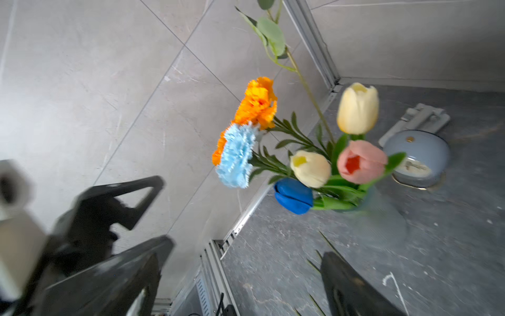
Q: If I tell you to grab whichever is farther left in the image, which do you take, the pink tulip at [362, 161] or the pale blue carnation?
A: the pale blue carnation
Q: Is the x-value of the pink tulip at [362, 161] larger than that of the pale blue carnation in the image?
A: yes
